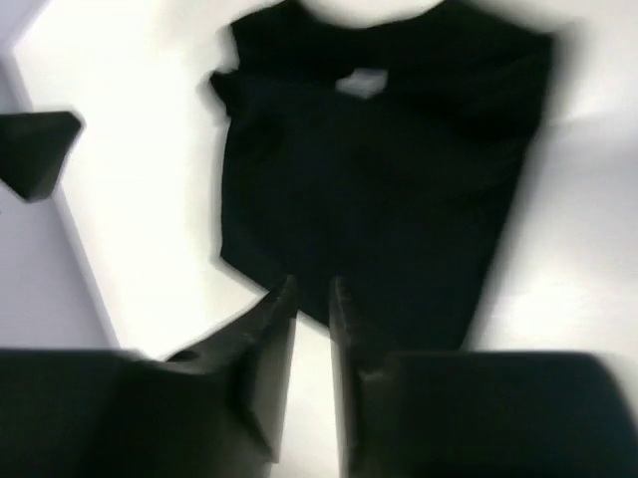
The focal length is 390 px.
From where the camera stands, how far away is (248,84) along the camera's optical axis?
0.317 m

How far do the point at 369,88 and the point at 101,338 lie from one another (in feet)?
2.520

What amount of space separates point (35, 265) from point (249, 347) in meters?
0.805

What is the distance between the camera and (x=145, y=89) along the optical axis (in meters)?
0.427

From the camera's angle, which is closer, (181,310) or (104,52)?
(104,52)

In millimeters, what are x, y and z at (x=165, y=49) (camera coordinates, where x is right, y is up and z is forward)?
(-160, 189, 387)

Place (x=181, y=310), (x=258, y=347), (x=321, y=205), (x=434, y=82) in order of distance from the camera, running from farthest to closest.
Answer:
(x=181, y=310)
(x=321, y=205)
(x=434, y=82)
(x=258, y=347)

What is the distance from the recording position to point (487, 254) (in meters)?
0.256

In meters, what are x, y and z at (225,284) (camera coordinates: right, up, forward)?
(-0.115, -0.052, 0.449)

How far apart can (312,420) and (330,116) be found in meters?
0.329

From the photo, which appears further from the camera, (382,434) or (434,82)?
(434,82)

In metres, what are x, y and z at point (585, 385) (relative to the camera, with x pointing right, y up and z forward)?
(0.022, -0.012, 0.033)

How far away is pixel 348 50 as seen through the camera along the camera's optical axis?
26.8 centimetres

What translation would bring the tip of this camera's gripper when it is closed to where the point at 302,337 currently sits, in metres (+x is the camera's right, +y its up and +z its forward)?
(-0.019, -0.080, 0.250)

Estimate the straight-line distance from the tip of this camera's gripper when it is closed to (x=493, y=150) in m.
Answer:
0.155

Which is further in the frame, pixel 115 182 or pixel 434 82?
pixel 115 182

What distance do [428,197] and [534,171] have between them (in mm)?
65

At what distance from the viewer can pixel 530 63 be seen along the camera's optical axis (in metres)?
0.214

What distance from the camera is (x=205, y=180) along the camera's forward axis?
411 mm

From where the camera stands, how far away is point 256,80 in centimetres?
31.2

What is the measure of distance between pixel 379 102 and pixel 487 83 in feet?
0.223

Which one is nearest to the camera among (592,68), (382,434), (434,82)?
(382,434)

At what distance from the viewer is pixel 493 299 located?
26.8 centimetres

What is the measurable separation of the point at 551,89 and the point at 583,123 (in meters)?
0.025

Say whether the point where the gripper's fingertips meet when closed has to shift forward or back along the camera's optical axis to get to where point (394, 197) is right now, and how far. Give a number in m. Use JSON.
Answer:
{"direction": "forward", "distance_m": 0.124}

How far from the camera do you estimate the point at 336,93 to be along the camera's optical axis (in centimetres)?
27.6

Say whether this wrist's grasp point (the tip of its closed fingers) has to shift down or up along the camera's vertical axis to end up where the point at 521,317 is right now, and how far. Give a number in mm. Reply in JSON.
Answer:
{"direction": "down", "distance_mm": 33}
